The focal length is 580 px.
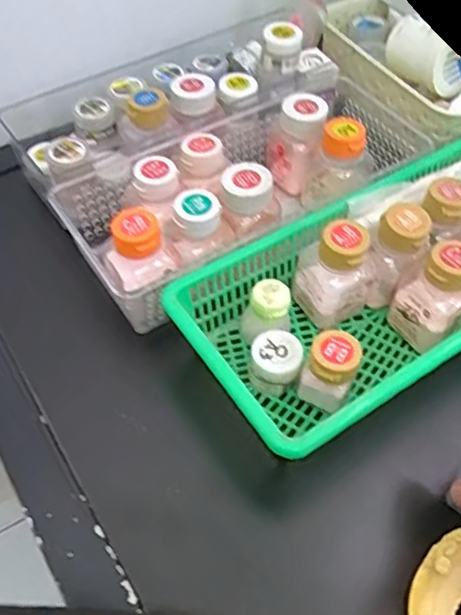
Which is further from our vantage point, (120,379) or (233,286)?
(120,379)

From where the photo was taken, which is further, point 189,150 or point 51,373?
point 51,373

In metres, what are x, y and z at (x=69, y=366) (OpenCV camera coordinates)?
(-0.158, 0.058, 0.559)

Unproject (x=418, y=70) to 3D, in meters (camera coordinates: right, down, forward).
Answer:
(0.157, -0.198, 0.488)

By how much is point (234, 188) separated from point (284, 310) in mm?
90

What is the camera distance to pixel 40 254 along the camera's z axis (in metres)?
0.540

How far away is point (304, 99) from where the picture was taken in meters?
0.435

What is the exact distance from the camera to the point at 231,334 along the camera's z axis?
0.391 meters

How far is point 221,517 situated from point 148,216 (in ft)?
0.612

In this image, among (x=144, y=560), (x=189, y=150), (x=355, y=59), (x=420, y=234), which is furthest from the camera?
(x=355, y=59)

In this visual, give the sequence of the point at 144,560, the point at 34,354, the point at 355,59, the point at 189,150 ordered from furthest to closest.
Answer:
1. the point at 34,354
2. the point at 355,59
3. the point at 189,150
4. the point at 144,560

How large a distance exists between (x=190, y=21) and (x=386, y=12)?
0.197 meters

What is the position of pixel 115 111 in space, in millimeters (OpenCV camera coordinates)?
(-90, -153, 451)

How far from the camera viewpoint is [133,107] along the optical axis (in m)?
0.425

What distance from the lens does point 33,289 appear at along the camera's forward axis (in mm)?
548

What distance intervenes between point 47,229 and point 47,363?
129 millimetres

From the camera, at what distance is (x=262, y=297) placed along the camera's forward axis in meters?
0.356

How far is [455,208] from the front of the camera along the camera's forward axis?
0.371 m

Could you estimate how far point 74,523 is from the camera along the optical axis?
1.031 feet

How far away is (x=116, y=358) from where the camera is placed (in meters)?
0.566

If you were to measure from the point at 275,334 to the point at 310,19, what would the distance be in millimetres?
317

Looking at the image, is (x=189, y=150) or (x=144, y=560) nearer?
(x=144, y=560)

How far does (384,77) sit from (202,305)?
0.919 ft
